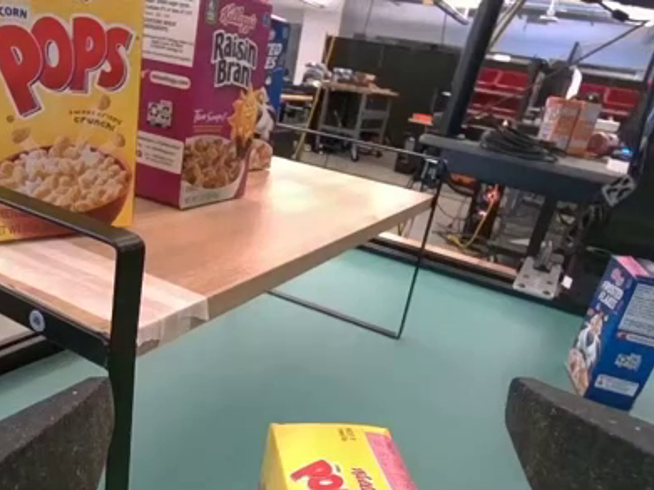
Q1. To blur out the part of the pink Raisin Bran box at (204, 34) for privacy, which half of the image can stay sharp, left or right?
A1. right

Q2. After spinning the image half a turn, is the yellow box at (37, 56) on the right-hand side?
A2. yes

